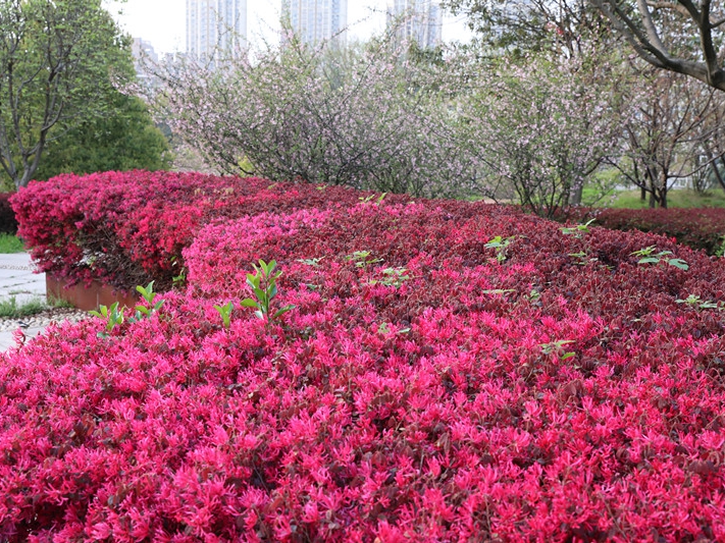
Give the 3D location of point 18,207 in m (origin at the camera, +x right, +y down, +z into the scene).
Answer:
(-3.62, -0.68, 6.57)

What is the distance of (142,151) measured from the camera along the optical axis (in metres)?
17.8

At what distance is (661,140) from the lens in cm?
1160

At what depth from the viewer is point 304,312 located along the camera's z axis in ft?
7.37

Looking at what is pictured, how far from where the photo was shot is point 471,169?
898 centimetres

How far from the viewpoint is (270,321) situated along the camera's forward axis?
80.9 inches

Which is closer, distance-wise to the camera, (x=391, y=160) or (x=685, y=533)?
(x=685, y=533)

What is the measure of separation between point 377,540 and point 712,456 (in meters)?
0.68

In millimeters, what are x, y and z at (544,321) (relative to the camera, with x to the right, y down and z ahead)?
(592, 163, 2053)

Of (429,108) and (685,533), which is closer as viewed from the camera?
(685,533)

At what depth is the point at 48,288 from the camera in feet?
22.6

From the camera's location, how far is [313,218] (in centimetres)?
429

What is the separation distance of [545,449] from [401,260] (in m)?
1.95

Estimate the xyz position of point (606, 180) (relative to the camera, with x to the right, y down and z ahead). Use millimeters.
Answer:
(3802, -1416, 9838)

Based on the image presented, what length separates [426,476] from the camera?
118 centimetres

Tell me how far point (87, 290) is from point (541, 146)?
17.9ft

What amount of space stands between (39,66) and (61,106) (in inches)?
39.8

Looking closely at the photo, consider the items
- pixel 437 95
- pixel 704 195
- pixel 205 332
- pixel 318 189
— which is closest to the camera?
pixel 205 332

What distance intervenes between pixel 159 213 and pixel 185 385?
3.59 meters

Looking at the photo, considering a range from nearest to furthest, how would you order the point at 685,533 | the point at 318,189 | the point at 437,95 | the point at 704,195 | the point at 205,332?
the point at 685,533 → the point at 205,332 → the point at 318,189 → the point at 437,95 → the point at 704,195

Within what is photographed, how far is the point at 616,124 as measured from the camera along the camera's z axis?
325 inches

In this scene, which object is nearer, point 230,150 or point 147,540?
point 147,540

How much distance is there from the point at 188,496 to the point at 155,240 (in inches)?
163
